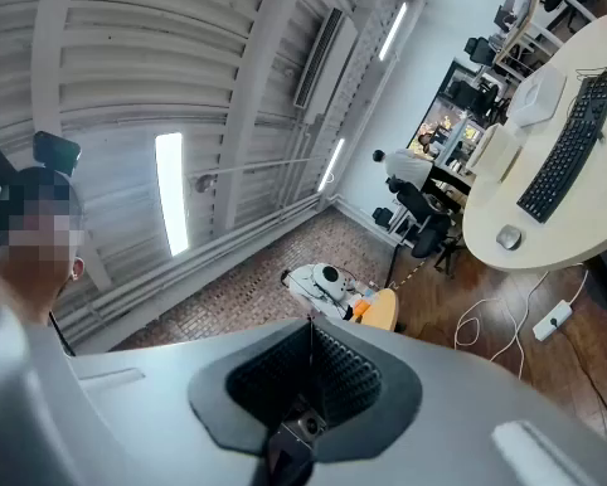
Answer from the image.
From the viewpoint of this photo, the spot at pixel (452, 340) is four feet away.
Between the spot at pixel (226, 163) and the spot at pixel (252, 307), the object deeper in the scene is the spot at pixel (252, 307).
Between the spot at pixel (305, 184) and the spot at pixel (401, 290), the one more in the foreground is the spot at pixel (401, 290).
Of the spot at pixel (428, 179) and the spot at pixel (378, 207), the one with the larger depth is the spot at pixel (378, 207).
